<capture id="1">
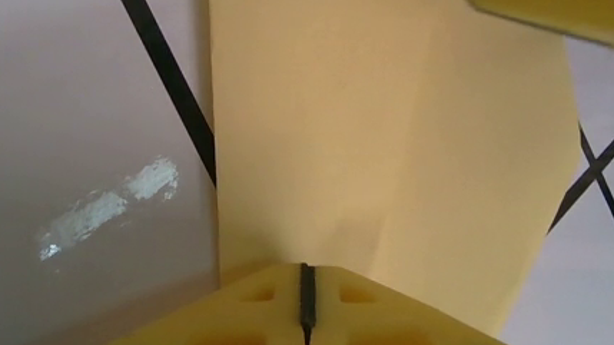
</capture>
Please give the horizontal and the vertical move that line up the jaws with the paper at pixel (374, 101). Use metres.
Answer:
0.014 to the right, 0.018 up
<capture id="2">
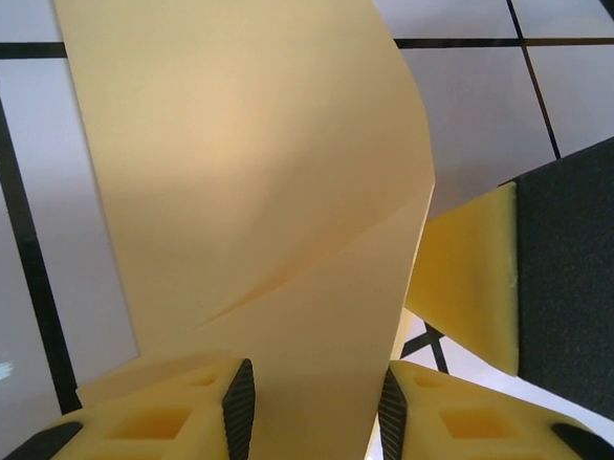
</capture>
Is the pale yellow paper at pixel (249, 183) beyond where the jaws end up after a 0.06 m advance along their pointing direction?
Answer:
no
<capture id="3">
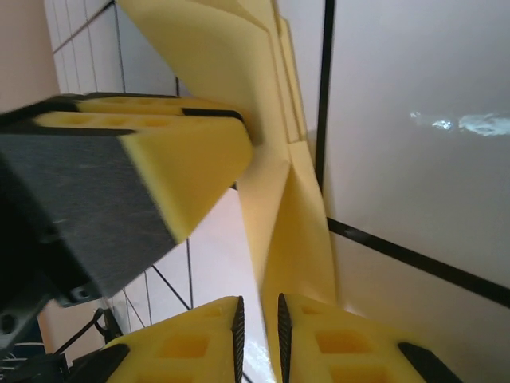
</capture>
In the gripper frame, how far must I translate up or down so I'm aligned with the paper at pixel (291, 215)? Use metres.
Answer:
0.019 up
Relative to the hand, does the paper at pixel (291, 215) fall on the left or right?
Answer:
right
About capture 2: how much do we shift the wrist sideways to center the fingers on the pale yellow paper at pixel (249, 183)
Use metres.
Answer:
0.018 to the left
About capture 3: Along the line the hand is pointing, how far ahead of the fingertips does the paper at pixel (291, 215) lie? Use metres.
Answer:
0.023
